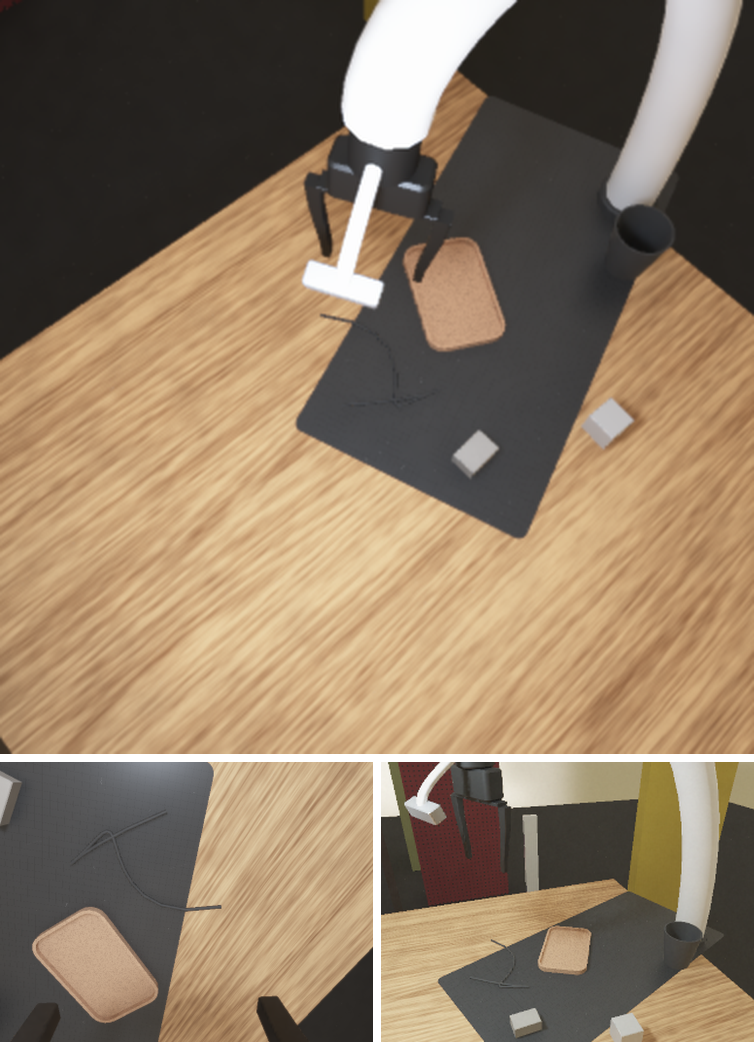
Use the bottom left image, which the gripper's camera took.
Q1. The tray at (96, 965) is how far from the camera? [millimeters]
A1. 397 millimeters

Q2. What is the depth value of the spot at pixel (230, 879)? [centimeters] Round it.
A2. 37 centimeters

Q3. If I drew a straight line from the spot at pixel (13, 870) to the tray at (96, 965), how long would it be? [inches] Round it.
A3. 6 inches

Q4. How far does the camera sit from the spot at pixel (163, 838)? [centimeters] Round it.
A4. 34 centimeters

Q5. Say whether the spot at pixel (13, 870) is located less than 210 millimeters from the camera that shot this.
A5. No

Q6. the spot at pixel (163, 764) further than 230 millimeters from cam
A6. Yes

